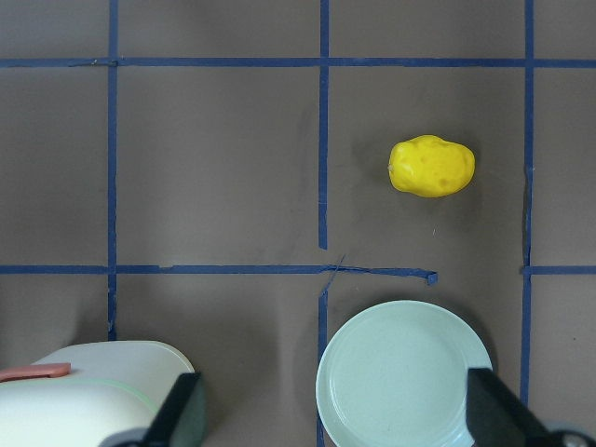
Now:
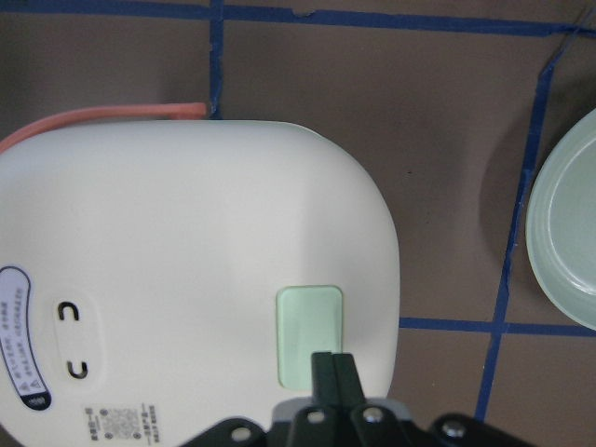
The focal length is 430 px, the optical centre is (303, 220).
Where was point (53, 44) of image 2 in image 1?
[9, 291]
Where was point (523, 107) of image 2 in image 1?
[312, 316]
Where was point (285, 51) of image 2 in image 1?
[155, 290]
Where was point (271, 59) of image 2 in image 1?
[147, 295]
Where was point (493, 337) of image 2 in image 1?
out of view
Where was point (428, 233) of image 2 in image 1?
[261, 403]
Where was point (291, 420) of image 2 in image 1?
on the gripper
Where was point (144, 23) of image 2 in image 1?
[67, 277]
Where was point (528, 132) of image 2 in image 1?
[318, 332]
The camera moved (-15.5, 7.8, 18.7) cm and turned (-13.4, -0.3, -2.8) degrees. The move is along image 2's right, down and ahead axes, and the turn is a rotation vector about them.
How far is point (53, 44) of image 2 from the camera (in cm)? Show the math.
In image 1: (9, 291)
Lens distortion: small
Corrected for the turn = (9, 291) rotated by (13.4, 0.3, 2.8) degrees = (14, 175)
Disparity in y = 175 − 44 = 131 px
Pixels from centre = 175 − 220 = -45 px
Depth = (focal length × move down − pixels from centre × move ahead) / disparity = (430 × 7.8 − (-45) × 18.7) / 131 = (3354 − (-841.5)) / 131 = 4195.5 / 131 = 32.0 cm
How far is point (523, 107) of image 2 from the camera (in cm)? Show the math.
In image 1: (312, 316)
Lens distortion: small
Corrected for the turn = (312, 316) rotated by (13.4, 0.3, 2.8) degrees = (312, 214)
Disparity in x = 312 − 523 = -211 px
Pixels from centre = 312 − 303 = 9 px
Depth = (focal length × move right − pixels from centre × move ahead) / disparity = (430 × (-15.5) − 9 × 18.7) / (-211) = (-6665 − 168.3) / (-211) = -6833.3 / (-211) = 32.4 cm
